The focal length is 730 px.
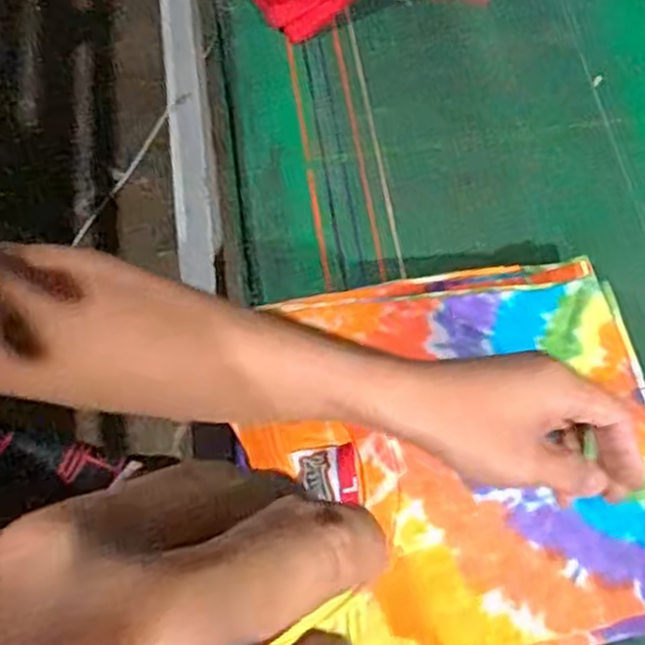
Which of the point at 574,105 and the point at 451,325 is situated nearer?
the point at 451,325

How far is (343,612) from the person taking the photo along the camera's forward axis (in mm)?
476

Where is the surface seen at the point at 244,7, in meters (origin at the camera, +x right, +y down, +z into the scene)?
(-0.076, -0.308, 0.674)

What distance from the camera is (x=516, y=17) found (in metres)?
0.697

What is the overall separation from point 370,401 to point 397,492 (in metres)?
0.118

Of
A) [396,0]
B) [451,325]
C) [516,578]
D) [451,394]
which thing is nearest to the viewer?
[451,394]

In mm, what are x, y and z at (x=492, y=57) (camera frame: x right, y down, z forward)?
(174, -269, 698)

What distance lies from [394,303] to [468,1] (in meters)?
0.356

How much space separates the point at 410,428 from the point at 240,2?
0.483 metres

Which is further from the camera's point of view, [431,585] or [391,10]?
[391,10]

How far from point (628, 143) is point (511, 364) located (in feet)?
1.534

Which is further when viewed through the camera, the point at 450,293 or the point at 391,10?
the point at 391,10

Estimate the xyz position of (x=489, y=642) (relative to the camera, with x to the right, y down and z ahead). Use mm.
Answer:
(100, 184, 466)

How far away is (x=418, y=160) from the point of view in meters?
0.702

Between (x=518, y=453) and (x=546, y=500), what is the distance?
0.371 ft

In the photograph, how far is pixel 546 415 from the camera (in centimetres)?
37.2

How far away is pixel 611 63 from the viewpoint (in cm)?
71.8

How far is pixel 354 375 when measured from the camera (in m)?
0.383

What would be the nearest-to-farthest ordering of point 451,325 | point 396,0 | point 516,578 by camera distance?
point 516,578
point 451,325
point 396,0

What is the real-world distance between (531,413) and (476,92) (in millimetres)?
444

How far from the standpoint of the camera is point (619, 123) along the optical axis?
28.79 inches

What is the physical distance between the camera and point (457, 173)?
710 millimetres

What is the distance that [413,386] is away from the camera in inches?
14.90
